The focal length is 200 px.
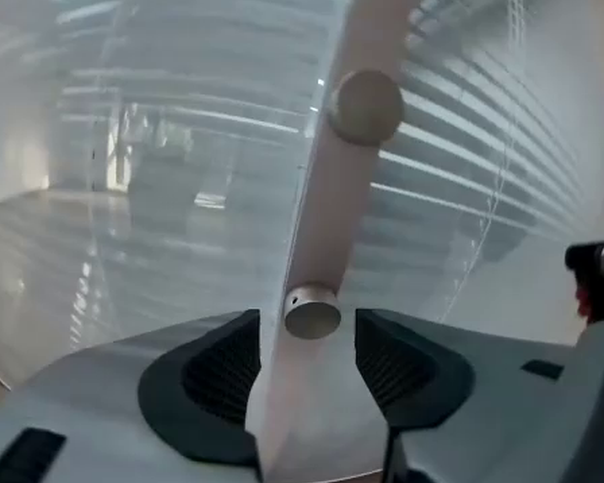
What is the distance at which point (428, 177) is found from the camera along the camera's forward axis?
0.461 feet

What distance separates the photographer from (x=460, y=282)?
0.196 metres

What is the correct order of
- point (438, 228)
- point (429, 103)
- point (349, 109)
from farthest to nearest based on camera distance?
point (438, 228) > point (429, 103) > point (349, 109)

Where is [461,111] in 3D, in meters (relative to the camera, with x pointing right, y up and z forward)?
(0.134, 0.104, 0.120)

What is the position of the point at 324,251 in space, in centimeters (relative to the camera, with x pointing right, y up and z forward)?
(1.2, -0.6, 10.8)

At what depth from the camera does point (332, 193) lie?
9.7 centimetres

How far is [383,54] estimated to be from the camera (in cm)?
7.2

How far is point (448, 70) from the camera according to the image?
4.12 inches

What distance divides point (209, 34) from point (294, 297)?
0.534 feet

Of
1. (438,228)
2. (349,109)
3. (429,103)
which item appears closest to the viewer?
(349,109)

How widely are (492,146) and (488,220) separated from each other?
0.079 metres

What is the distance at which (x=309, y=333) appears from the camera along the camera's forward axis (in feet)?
0.392

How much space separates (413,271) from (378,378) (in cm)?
12.1

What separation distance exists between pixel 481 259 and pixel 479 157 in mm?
120

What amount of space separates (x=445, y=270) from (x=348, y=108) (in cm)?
19.3

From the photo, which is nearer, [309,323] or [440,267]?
[309,323]

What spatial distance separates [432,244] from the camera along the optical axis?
168mm

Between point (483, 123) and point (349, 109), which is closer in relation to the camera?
point (349, 109)

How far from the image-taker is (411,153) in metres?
0.130

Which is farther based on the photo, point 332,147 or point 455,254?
point 455,254

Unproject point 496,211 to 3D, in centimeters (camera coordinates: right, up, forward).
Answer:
(21.0, 2.6, 16.7)

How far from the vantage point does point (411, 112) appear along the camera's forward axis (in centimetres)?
11.7

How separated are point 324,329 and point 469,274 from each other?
19.4 centimetres
